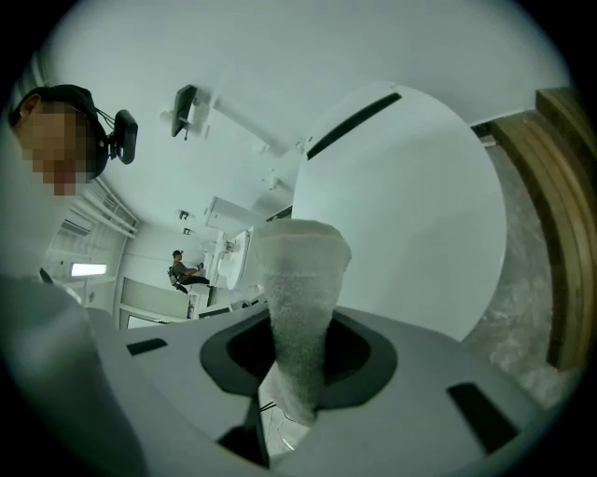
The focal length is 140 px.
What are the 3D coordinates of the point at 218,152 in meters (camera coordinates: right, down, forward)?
(-0.508, -0.535, 0.741)

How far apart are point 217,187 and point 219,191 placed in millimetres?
60

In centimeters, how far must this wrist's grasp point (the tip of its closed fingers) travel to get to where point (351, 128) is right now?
40.1

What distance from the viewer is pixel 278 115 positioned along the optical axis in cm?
51.8

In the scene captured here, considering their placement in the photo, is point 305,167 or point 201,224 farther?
point 201,224

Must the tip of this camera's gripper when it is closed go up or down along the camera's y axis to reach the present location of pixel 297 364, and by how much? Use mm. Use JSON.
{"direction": "down", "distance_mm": 32}

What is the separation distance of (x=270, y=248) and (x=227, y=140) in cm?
89.4

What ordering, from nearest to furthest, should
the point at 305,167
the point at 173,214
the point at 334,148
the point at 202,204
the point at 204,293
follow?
1. the point at 334,148
2. the point at 305,167
3. the point at 202,204
4. the point at 173,214
5. the point at 204,293

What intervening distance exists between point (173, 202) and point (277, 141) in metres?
1.77

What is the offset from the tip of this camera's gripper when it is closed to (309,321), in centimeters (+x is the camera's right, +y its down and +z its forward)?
(1.3, -0.4, -3.2)

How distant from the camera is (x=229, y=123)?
0.51 meters

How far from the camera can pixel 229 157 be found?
2.584 feet

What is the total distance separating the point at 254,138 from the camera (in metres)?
0.59

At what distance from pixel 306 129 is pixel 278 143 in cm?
17.3

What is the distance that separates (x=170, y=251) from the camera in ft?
9.79

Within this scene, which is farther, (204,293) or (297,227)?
(204,293)

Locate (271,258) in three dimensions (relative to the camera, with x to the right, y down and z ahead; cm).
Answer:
(-1.5, 1.1, 7.5)

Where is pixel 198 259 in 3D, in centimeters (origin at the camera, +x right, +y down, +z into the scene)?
(-279.5, 61.4, 340.2)

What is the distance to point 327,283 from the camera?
0.249 feet

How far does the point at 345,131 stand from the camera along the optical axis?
30.6cm

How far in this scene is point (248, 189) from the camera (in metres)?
1.11

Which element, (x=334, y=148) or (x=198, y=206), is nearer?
(x=334, y=148)

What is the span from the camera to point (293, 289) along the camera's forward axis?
0.07 m

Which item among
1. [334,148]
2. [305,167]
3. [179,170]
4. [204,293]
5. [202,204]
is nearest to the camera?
[334,148]

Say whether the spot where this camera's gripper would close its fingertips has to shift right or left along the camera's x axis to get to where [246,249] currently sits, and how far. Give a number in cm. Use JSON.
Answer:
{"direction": "left", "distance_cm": 34.7}

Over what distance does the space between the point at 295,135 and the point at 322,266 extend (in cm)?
74.7

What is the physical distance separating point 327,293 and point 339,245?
0.03m
